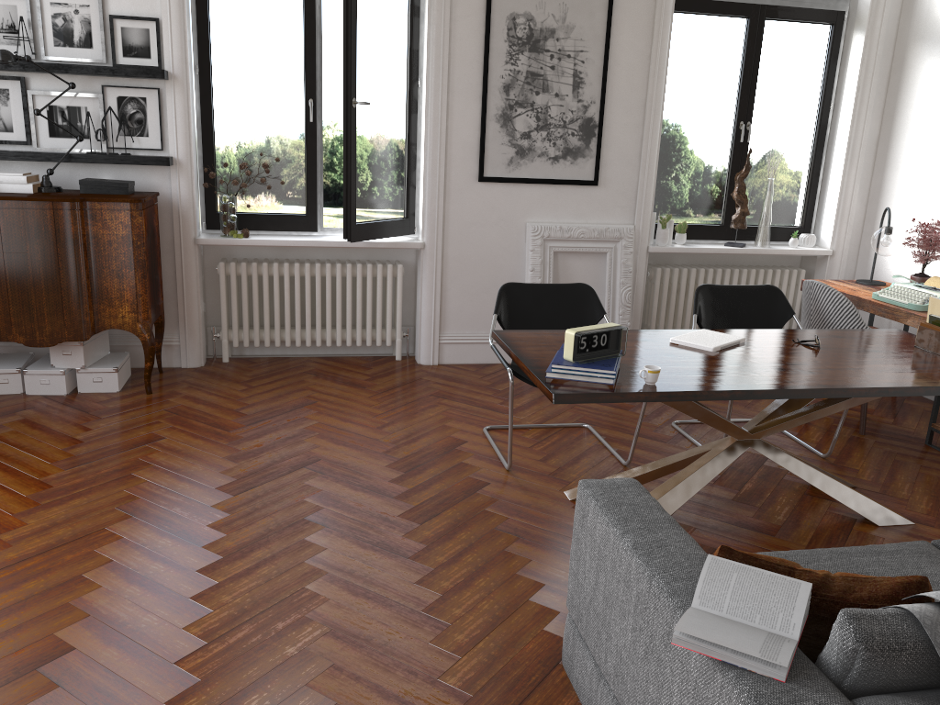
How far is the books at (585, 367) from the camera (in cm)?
327.4
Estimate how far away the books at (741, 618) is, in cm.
172.7
